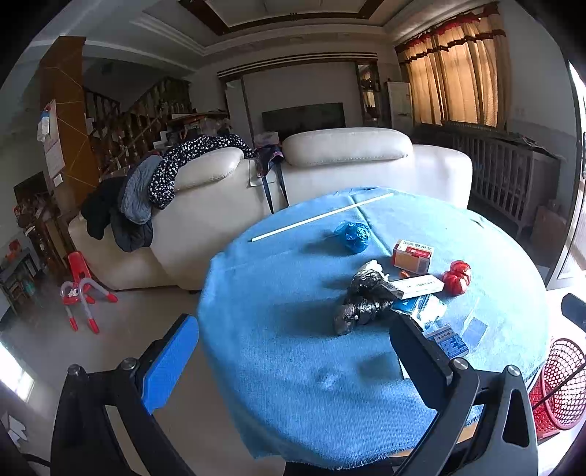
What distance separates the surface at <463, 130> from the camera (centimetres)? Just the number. 157.7
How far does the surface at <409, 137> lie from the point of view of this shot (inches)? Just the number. 137.4
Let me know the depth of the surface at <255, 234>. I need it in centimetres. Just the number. 66.7
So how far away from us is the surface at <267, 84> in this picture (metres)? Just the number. 3.595
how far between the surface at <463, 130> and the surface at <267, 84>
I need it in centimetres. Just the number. 371.1
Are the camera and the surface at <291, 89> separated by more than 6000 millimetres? no
